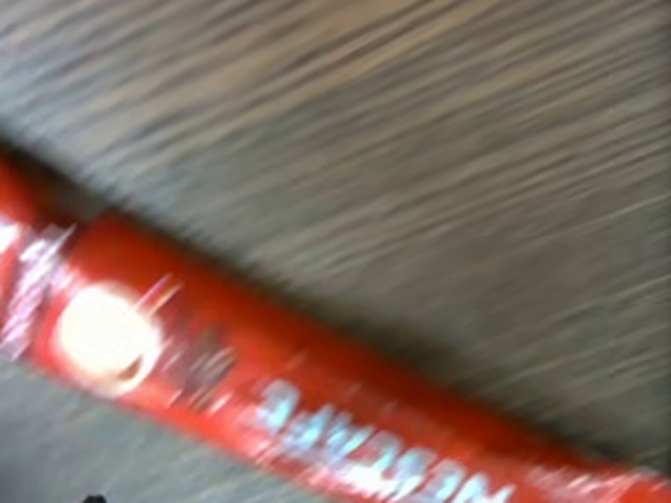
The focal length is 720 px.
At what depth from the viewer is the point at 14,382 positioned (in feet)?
0.46

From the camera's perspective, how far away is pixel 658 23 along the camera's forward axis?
0.11m

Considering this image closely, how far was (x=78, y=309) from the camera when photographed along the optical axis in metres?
0.12

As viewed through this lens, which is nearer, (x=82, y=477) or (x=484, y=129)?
(x=484, y=129)

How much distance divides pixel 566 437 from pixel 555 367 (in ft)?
0.05

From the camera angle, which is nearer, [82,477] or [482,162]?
[482,162]

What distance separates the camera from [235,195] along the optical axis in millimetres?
127

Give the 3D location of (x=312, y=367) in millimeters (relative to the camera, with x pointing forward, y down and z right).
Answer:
(123, 20, -3)

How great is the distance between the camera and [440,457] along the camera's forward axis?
0.12 m

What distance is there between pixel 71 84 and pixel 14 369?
53 mm

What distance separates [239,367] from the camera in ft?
0.40

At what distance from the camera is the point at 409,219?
124 millimetres

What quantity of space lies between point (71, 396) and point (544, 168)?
0.10 metres

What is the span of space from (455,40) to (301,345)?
5.7cm

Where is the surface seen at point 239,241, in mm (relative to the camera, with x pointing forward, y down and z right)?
(129, -2, -16)

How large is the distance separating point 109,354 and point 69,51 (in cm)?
4.9

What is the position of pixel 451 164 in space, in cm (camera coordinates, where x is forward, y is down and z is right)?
(12.1, -1.5, 2.0)

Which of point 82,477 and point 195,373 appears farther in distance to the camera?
point 82,477

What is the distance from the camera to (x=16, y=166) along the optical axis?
0.13 meters

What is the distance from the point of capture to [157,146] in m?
0.13
